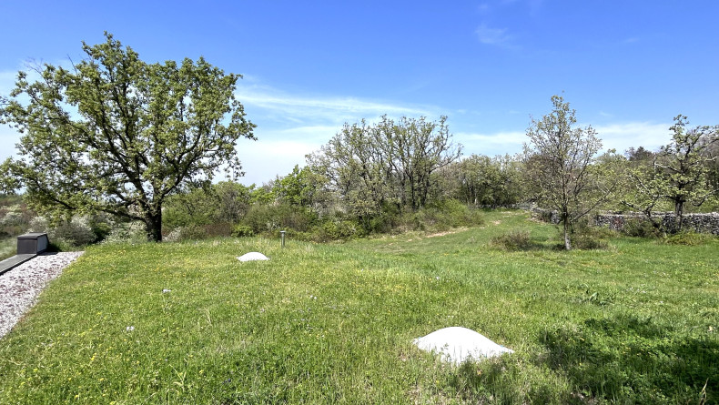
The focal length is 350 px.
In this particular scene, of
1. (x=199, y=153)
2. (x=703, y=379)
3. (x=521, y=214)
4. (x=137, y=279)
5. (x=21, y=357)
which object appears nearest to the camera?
(x=703, y=379)

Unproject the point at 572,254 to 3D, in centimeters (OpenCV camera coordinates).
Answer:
(926, 225, 1498)

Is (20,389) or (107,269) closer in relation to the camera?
(20,389)

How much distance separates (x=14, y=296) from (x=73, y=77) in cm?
1283

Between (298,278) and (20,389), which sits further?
(298,278)

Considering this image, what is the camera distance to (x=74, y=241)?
15820 mm

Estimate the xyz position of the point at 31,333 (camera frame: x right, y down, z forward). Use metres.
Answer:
(-5.00, 2.00, 5.26)

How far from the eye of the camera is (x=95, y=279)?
880cm

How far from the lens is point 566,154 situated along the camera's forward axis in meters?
15.6

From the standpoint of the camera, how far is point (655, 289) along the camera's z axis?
28.1 ft

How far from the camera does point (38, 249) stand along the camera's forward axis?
1268cm

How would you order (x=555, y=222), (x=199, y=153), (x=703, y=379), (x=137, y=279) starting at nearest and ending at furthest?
1. (x=703, y=379)
2. (x=137, y=279)
3. (x=199, y=153)
4. (x=555, y=222)

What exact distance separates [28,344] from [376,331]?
4901 millimetres

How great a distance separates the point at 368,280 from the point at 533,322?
156 inches

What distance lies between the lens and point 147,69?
58.2 feet

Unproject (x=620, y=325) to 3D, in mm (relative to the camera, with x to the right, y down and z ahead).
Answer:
(3901, 1838, 5164)

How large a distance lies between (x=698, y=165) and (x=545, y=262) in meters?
12.6

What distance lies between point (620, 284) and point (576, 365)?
7.03 meters

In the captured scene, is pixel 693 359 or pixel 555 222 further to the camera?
pixel 555 222

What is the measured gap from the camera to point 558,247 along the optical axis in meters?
17.1

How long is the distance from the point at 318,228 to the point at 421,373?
2368cm

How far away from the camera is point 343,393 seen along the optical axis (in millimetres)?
3465

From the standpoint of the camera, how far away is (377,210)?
99.5 ft
